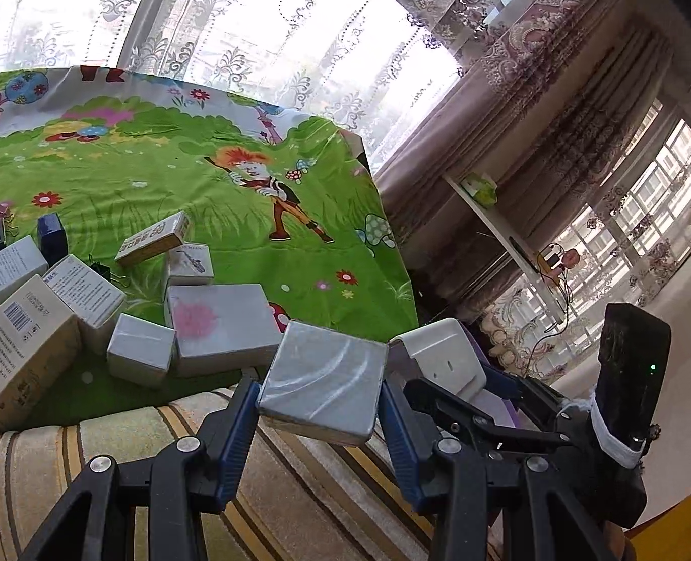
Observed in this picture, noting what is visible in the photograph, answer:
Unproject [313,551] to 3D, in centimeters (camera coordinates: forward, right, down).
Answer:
(9.9, -1.1, 12.0)

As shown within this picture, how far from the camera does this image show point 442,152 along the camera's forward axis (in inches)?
38.26

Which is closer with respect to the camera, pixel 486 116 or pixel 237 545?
pixel 237 545

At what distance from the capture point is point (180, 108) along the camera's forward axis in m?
0.482

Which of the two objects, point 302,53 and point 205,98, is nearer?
point 205,98

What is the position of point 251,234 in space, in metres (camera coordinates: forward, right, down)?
(0.375, -0.117, -0.058)

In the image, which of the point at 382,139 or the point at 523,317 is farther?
the point at 523,317

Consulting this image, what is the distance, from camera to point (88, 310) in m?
0.159

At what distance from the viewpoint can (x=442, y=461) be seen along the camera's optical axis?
0.231 feet

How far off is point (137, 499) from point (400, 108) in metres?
1.160

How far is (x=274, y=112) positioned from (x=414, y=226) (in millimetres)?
837

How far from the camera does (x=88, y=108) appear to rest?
35.2 centimetres

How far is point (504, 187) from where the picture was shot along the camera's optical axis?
58.57 inches

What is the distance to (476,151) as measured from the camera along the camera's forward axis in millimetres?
1064

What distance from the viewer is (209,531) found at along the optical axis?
92 millimetres

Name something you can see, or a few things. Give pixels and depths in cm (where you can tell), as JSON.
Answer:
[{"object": "grey box", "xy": [325, 381], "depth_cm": 11.1}, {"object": "piled cartons", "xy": [15, 339]}]

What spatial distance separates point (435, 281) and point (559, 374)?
3.144 feet

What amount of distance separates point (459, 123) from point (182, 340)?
3.366ft
